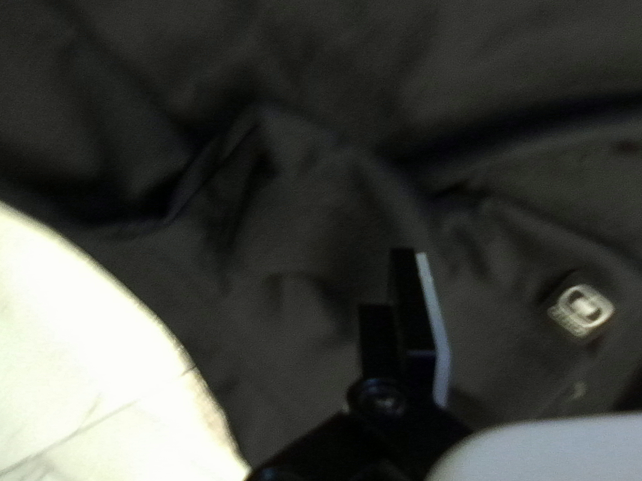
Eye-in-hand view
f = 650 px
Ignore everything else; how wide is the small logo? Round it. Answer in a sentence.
It measures about 0.02 m.
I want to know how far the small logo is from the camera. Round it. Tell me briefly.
Estimated at 0.24 m.
